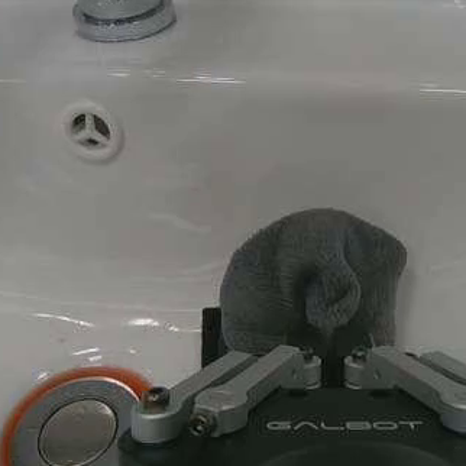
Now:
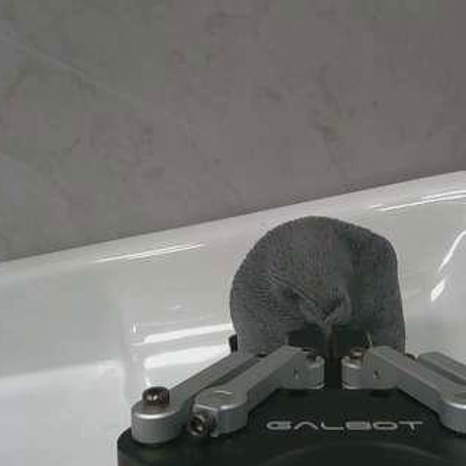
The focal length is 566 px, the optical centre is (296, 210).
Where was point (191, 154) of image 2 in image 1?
out of view
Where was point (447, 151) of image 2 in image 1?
out of view
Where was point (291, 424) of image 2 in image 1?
moved
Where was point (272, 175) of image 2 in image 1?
out of view
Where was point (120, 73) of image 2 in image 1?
out of view
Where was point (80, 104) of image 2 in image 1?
out of view
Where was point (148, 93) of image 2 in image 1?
out of view
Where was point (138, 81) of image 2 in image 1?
out of view
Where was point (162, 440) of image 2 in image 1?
on the gripper
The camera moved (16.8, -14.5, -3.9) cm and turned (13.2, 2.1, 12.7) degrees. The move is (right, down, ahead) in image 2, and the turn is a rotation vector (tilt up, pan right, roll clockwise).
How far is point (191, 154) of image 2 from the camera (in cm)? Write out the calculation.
Match in image 1: out of view, so can't triangulate
Depth ≈ 33.6 cm
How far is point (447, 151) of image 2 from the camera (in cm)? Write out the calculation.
Match in image 1: out of view, so can't triangulate
Depth ≈ 34.4 cm
